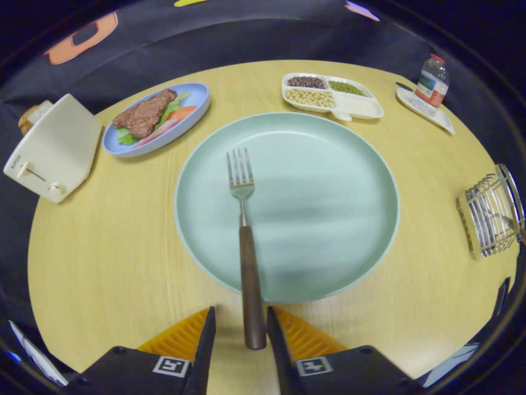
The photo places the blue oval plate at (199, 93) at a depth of 260mm.
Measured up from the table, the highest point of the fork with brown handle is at 37mm.
